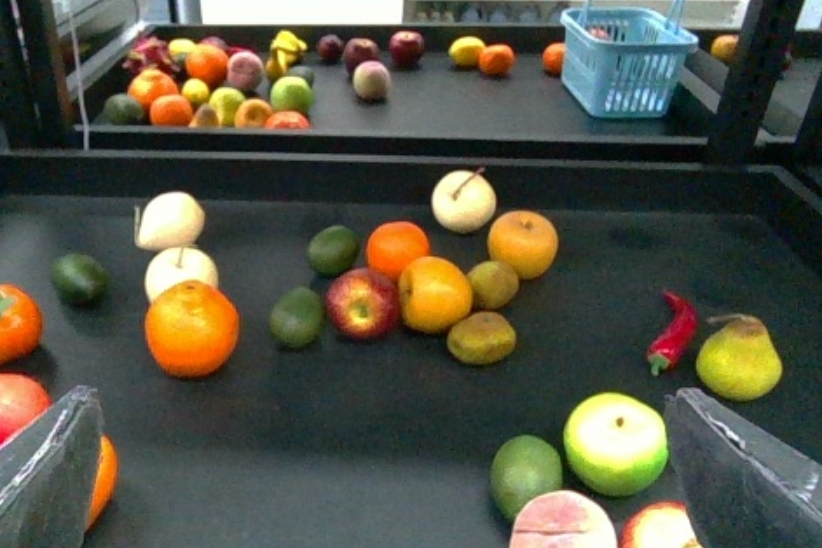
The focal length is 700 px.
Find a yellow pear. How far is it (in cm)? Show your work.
Location: (740, 360)
Edge pixels: (739, 313), (739, 402)
Apparent size = 402 - 313 = 89 px
True size ~ 8.8 cm
Depth = focal length * true size / apparent size = 700 * 8.8 / 89 = 69.2 cm
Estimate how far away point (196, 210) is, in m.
0.925
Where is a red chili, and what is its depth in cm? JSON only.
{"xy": [671, 330], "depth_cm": 75.6}
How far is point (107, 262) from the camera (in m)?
0.910
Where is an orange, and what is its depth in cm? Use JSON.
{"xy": [194, 327], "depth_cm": 68.7}
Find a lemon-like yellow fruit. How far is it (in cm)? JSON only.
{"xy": [466, 51], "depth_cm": 166.6}
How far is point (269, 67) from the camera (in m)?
1.558
